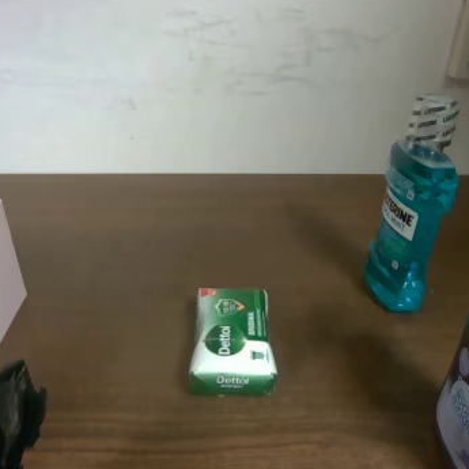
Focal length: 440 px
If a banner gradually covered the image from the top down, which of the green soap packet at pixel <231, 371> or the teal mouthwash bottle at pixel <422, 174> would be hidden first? the teal mouthwash bottle
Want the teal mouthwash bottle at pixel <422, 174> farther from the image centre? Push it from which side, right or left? left
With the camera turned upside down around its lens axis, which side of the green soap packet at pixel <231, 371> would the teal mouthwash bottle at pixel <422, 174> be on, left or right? left
